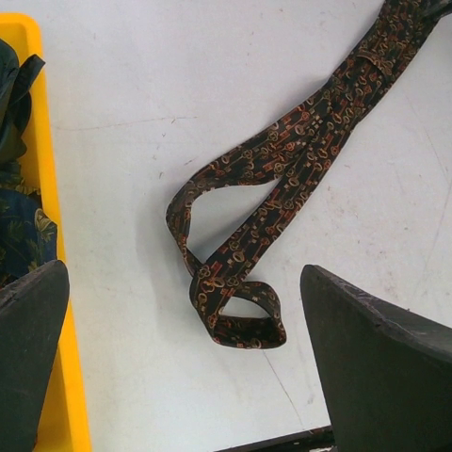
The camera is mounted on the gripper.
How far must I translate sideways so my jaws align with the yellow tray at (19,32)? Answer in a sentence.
The left-right offset of the yellow tray at (19,32) with respect to the end effector is 142 mm left.

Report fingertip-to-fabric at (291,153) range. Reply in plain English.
Straight-line range from the fingertips to the fabric at (291,153): 309 mm.

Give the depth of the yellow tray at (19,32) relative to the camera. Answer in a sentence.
Along the camera's viewing axis, the yellow tray at (19,32) is 348 mm out.

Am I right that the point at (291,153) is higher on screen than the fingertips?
Yes.

